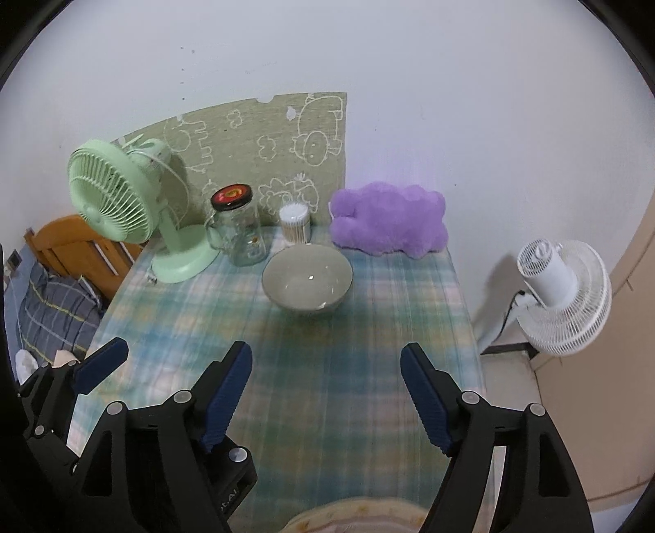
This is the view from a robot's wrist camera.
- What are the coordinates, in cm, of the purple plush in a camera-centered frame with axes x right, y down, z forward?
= 9.2, -10.5, 42.0
